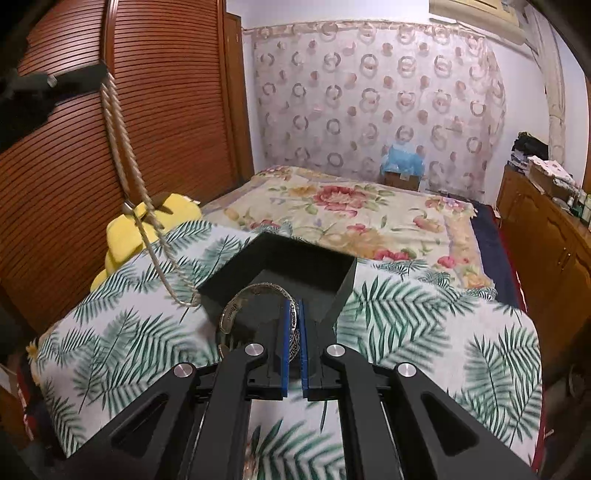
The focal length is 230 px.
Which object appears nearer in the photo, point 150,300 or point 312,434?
point 312,434

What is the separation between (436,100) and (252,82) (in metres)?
1.712

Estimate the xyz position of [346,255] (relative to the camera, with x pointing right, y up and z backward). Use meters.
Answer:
(0.058, -0.007, -0.248)

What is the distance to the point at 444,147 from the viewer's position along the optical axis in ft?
4.825

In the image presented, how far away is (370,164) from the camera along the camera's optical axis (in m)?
1.885

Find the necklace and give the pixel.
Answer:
(126, 163)

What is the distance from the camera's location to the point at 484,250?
2.388 ft

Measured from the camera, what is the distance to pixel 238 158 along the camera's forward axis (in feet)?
4.411

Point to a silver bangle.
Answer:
[255,292]

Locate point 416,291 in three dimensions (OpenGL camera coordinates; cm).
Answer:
(15.8, -5.5, -26.2)

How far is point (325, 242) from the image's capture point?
82.9 centimetres

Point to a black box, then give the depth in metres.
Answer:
(296, 266), 0.291 metres

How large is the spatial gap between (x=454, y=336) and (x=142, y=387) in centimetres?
35.7

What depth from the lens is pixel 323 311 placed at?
0.836 ft

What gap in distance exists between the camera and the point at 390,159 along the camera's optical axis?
1.743 metres

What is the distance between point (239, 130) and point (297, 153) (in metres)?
0.950

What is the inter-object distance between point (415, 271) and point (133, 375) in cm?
70.2

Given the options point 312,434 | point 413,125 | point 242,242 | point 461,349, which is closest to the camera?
point 312,434

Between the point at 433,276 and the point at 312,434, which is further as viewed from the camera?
the point at 433,276

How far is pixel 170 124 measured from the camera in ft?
2.682
